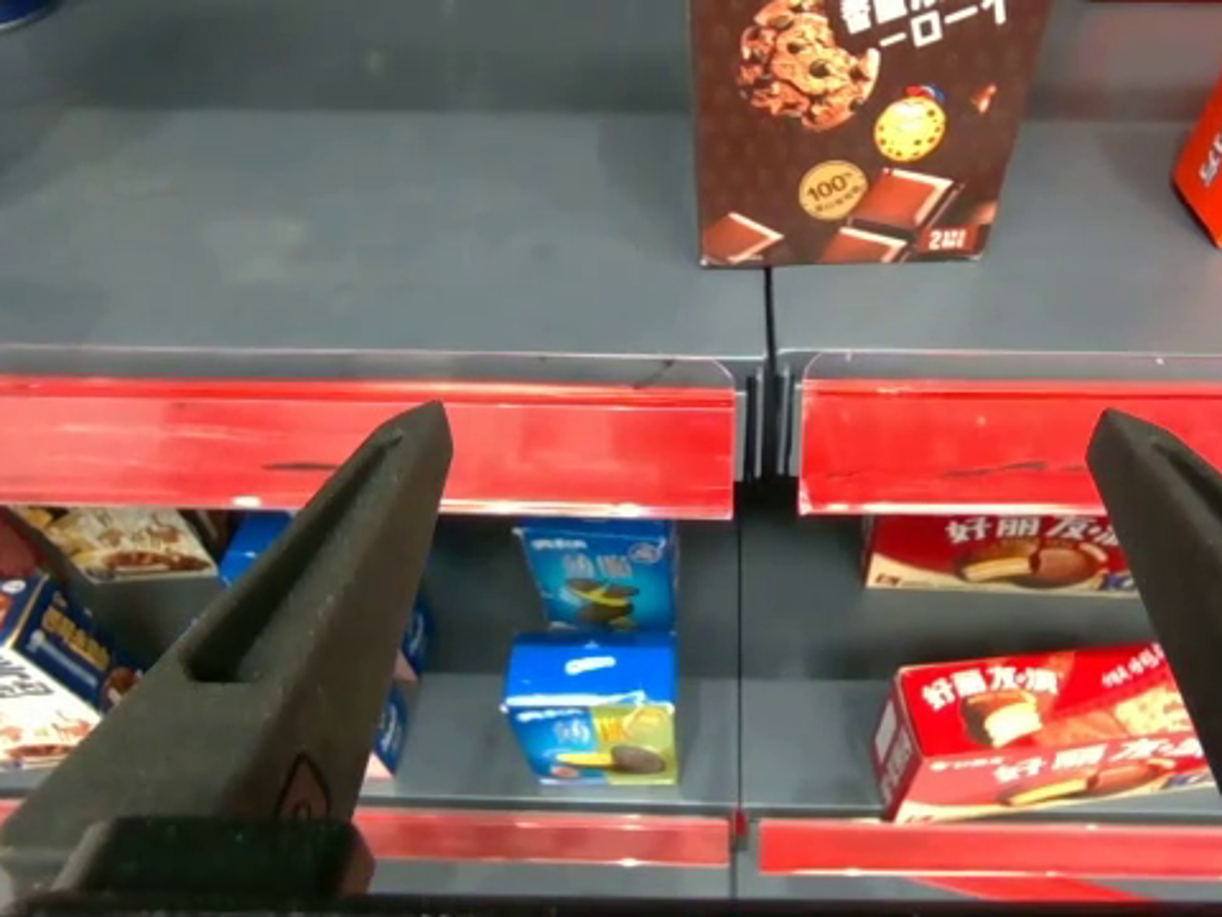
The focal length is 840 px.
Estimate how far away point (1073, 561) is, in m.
0.62
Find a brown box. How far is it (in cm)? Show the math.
Pixel: (859, 90)
Edge pixels: (698, 133), (1014, 133)
Size in pixels = 1014 − 698 = 316 px
True size ≈ 8.7 cm
Depth = focal length × true size / size in pixels = 840 × 8.7 / 316 = 23.1 cm
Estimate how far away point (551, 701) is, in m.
0.47
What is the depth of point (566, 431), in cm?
24.3
